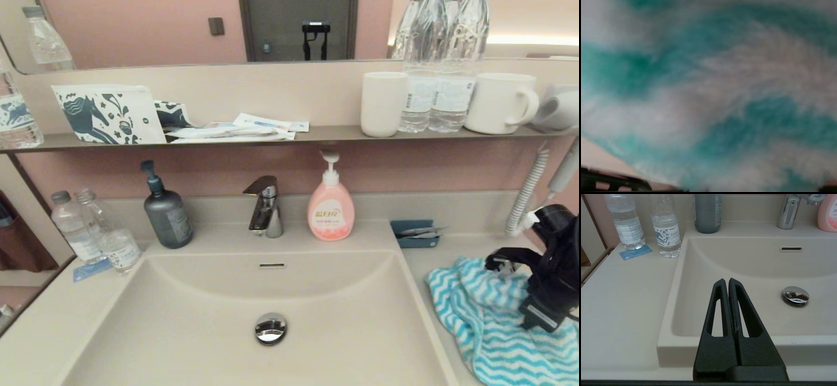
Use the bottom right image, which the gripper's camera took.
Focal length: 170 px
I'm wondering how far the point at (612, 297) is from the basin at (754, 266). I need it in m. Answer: 0.367
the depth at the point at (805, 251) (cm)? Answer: 47.8
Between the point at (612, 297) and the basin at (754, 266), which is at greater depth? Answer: basin at (754, 266)
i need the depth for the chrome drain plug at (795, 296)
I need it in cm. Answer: 44.3
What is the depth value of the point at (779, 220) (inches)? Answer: 19.7
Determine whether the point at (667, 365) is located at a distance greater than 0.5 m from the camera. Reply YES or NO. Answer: NO.
